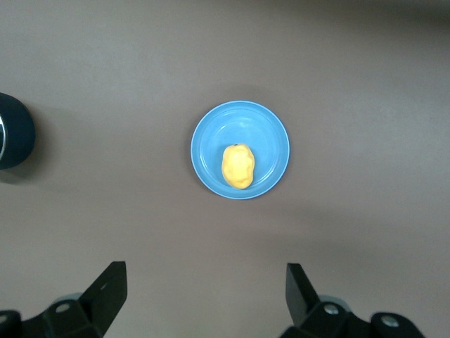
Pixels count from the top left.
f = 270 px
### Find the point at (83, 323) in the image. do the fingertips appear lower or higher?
Higher.

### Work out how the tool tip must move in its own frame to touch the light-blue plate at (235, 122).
1.3 in right, 4.3 in up and 16.1 in forward.

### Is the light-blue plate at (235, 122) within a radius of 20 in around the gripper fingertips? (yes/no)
Yes.

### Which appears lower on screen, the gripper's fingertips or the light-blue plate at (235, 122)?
The gripper's fingertips.

